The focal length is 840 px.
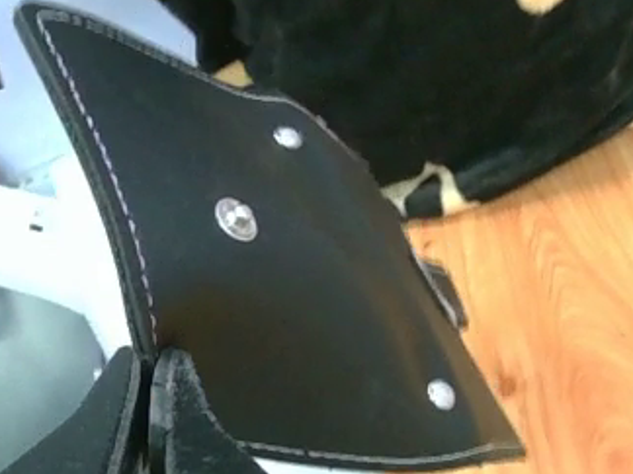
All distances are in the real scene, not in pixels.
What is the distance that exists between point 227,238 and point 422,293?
0.218 ft

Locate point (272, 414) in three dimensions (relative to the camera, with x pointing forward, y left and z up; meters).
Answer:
(0.153, 0.009, -0.032)

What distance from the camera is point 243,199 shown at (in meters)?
0.176

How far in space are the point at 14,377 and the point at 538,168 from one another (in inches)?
17.66

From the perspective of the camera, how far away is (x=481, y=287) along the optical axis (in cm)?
60.6

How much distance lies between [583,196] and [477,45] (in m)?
0.151

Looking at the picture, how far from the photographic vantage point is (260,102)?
0.668 ft

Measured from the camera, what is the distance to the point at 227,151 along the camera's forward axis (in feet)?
0.595

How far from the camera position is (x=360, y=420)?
0.556ft

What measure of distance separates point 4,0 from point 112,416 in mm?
693

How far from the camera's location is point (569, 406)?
0.536m

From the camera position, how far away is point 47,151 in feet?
2.768

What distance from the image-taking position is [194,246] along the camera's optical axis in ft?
0.517

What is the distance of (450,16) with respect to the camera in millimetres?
526

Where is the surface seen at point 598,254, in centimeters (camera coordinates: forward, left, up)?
(59.5, -18.5, -1.2)

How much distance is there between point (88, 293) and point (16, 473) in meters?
0.432

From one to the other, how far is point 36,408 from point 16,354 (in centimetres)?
6.8

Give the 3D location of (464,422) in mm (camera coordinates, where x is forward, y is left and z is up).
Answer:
(195, -32, -42)
